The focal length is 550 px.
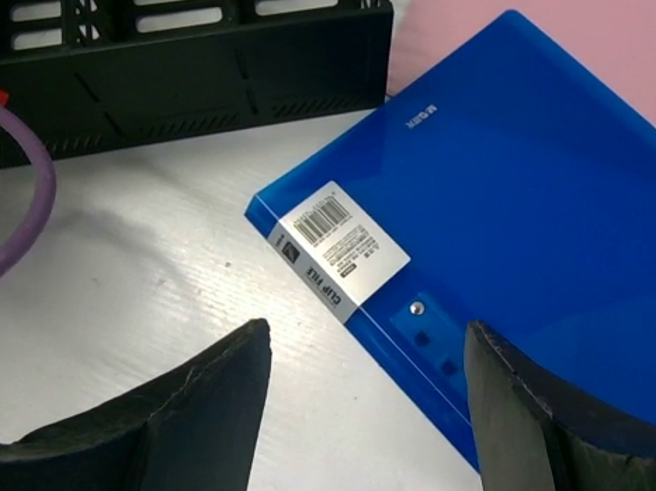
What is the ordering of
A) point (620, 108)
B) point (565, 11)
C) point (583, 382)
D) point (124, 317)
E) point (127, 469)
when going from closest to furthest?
point (127, 469)
point (583, 382)
point (124, 317)
point (620, 108)
point (565, 11)

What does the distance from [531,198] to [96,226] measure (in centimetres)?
27.1

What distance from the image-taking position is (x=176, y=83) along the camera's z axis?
31.6 cm

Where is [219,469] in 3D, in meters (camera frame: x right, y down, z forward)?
(-0.021, 0.043, 0.106)

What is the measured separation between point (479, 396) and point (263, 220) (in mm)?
238

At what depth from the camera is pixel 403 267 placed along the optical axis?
0.325 m

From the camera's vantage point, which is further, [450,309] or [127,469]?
[450,309]

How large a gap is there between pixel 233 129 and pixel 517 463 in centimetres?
31.8

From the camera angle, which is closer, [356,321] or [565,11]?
[356,321]

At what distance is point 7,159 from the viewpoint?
0.357 m

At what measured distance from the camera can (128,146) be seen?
0.367m

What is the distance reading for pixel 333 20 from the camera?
0.949 ft

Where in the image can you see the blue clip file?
(555, 223)

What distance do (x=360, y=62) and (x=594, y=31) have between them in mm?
193

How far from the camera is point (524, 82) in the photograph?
0.372m

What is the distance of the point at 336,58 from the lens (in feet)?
1.045

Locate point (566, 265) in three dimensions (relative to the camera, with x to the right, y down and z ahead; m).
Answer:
(0.147, 0.012, 0.326)

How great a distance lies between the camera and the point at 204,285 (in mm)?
336
